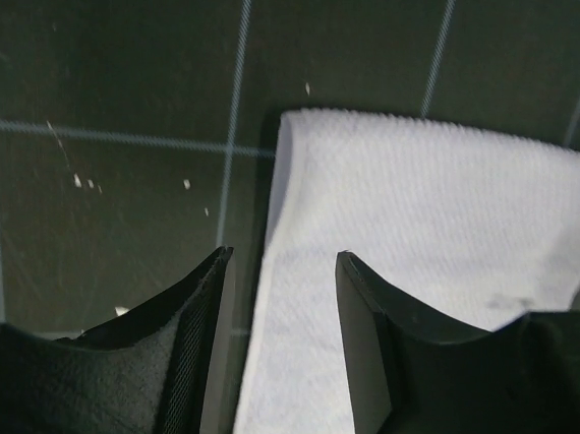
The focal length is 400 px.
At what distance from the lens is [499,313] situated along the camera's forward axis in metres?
0.285

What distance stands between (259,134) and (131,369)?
0.532 feet

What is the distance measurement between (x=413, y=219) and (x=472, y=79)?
0.281 ft

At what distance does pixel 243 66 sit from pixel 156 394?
0.532 feet

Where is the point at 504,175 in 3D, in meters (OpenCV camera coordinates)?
(0.132, -0.026, 0.244)

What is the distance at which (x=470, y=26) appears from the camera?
0.694 ft

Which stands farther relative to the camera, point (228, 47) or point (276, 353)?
point (276, 353)

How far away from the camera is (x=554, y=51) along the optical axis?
0.229 metres

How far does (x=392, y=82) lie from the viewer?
0.692 feet

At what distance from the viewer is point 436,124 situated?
22.3 cm

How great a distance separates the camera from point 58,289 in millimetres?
203

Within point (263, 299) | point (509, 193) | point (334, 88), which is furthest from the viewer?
point (509, 193)

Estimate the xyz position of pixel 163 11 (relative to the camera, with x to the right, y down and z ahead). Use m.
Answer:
(-0.056, -0.091, 0.174)

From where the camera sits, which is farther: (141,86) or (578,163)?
(578,163)

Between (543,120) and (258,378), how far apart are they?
0.239 metres

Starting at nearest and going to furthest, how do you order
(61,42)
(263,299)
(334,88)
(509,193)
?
(61,42) < (334,88) < (263,299) < (509,193)

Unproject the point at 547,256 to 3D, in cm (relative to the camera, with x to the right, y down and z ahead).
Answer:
(18.4, 2.8, 28.0)

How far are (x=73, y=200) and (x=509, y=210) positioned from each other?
0.254 m

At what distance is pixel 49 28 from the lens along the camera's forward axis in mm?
166

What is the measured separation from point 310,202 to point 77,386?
0.177 meters

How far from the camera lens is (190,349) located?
8.4 centimetres

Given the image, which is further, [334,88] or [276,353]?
[276,353]

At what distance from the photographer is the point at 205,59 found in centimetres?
18.5
